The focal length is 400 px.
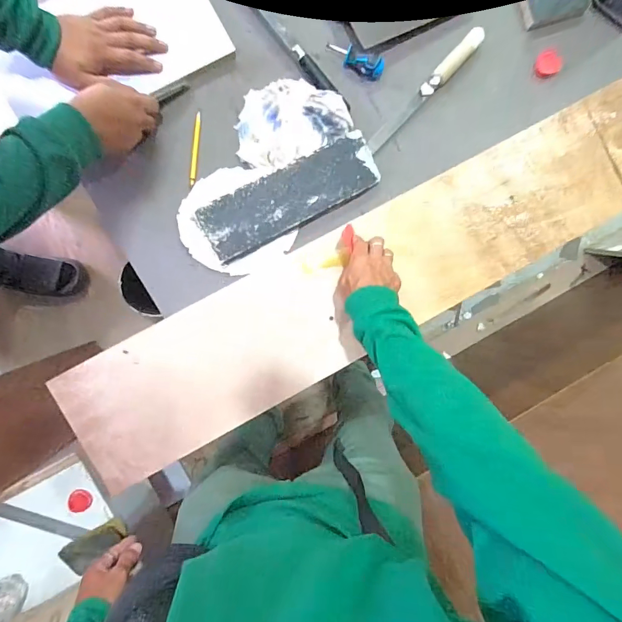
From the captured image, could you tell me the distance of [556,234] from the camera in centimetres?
68.2

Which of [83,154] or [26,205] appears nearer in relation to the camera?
[26,205]

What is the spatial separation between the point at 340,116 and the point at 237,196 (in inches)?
8.45

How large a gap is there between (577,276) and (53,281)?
1742 mm

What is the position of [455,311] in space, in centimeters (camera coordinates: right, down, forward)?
(49.8, 0.1, 138.5)

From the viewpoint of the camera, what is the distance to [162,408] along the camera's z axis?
0.633m

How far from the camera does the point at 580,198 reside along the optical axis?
68.5 centimetres

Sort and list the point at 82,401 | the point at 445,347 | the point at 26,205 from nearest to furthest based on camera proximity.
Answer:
the point at 26,205 < the point at 82,401 < the point at 445,347

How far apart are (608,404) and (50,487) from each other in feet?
3.603

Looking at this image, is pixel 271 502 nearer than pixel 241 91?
Yes

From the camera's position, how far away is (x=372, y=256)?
558 millimetres

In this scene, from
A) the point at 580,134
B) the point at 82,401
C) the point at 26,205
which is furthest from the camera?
the point at 580,134

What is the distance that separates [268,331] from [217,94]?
0.394 metres

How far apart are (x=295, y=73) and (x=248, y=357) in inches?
18.38

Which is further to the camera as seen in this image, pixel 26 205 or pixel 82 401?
pixel 82 401

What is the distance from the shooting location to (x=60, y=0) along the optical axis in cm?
60.3

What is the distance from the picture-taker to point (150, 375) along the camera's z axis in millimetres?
629

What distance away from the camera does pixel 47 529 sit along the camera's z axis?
0.799 m

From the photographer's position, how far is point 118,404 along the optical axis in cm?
61.7

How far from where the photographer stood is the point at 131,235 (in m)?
0.641

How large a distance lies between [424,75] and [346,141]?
0.178 meters

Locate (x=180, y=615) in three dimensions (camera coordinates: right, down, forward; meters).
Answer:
(-0.086, 0.202, 0.266)

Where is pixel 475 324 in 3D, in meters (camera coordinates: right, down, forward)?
(0.569, 0.048, 1.389)
